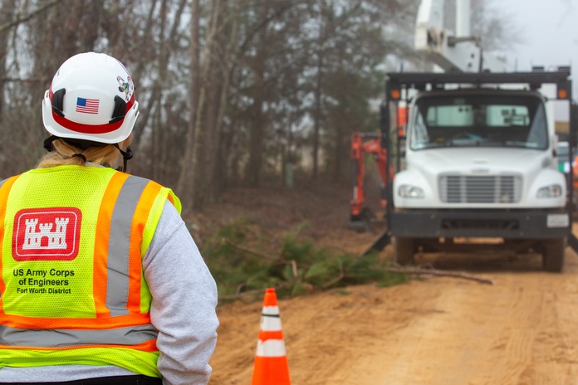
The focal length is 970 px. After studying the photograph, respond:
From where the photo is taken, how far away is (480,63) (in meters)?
16.2

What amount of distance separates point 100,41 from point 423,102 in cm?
508

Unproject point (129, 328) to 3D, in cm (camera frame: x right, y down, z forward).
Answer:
(-44, 38, 269)

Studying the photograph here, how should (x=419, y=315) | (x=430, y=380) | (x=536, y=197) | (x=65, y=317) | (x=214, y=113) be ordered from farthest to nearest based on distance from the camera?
(x=214, y=113) > (x=536, y=197) > (x=419, y=315) > (x=430, y=380) > (x=65, y=317)

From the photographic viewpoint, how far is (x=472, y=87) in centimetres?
1528

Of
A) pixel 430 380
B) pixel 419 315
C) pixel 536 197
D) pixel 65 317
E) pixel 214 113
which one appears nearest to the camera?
pixel 65 317

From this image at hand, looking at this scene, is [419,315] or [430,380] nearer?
[430,380]

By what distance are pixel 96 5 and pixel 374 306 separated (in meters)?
5.81

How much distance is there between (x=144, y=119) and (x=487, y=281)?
10.0m

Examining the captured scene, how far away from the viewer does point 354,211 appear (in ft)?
76.4

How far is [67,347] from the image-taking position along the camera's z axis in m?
2.64

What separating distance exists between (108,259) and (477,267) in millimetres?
13339

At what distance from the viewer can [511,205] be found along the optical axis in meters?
14.1

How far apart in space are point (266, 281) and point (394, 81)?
4.18 m

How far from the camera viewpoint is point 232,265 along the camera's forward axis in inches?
524

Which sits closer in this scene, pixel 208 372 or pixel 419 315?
pixel 208 372

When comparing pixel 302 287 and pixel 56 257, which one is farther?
pixel 302 287

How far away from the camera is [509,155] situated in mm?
14586

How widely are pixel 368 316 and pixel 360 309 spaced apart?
18.6 inches

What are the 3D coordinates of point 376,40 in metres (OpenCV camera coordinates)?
(2.74, -4.76, 30.12)

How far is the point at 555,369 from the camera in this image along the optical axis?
8.17 meters

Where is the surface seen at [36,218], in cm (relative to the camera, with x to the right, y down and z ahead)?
(-70, 7, 270)

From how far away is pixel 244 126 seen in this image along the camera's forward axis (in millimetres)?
30759
